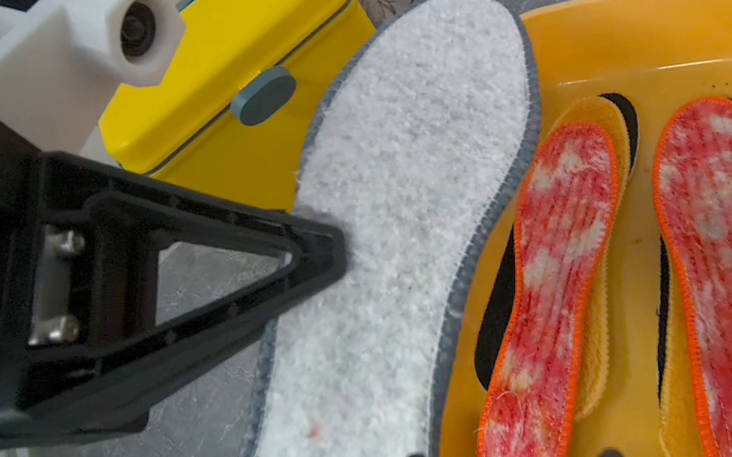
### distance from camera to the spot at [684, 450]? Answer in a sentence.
The spot at [684, 450] sits about 23.0 centimeters away.

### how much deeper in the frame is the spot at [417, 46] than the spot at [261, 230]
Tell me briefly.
2.7 centimeters more distance.

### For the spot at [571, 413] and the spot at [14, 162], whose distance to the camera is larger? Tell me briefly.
The spot at [571, 413].

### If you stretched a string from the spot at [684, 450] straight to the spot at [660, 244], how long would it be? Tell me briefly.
11.2 centimeters

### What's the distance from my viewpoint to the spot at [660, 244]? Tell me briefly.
Looks like 28.6 centimeters.

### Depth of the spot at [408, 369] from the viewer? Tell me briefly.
Roughly 15.0 centimeters.

